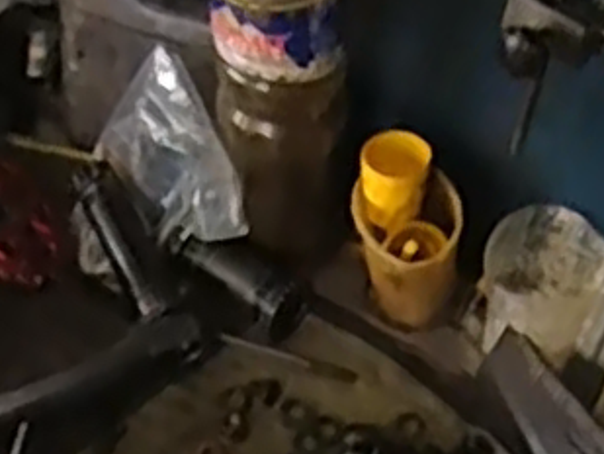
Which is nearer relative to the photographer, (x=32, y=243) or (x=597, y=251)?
(x=597, y=251)

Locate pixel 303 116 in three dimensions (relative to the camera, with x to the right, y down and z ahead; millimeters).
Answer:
(1, -62, 691)

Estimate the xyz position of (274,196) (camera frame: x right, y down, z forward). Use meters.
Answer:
(-0.016, -0.018, 0.713)

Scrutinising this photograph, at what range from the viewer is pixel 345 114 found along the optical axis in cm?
71.7

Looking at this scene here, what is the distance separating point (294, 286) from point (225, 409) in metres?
0.087

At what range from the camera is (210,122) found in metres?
0.736

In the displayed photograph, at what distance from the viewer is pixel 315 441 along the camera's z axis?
707 mm

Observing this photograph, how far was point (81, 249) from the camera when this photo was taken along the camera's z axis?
781 mm

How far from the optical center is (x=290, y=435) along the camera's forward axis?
0.709 metres

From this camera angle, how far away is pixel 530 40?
0.570 meters

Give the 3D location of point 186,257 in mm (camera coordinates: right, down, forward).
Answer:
(-73, 19, 760)

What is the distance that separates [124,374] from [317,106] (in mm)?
191

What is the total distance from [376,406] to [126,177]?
218 millimetres

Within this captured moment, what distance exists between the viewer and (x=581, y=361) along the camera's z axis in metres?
0.684

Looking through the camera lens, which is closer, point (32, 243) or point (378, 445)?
point (378, 445)

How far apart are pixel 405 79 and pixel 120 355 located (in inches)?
9.22

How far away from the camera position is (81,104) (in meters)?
0.795

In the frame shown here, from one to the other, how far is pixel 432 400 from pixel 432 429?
19 millimetres

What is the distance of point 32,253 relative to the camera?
772 mm

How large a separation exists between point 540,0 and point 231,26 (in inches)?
6.20
